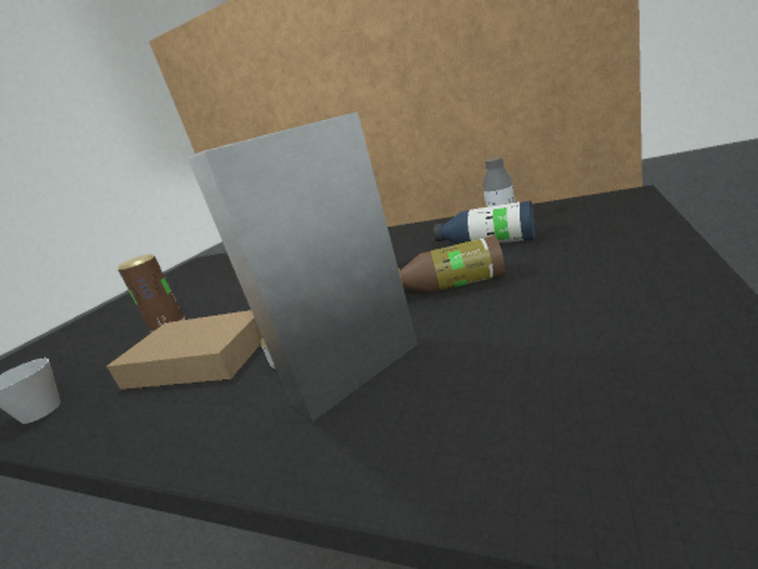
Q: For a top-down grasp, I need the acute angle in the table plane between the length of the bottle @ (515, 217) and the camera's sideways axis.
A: about 23°
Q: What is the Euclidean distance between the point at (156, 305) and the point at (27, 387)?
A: about 18 cm
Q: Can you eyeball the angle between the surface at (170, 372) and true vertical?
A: about 0°
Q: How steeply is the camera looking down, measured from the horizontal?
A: about 21°
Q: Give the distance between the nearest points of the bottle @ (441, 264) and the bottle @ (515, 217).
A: about 8 cm
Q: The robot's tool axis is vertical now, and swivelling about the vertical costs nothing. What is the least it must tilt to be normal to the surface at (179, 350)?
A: about 1°
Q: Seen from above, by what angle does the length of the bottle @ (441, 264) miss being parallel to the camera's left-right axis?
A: about 0°
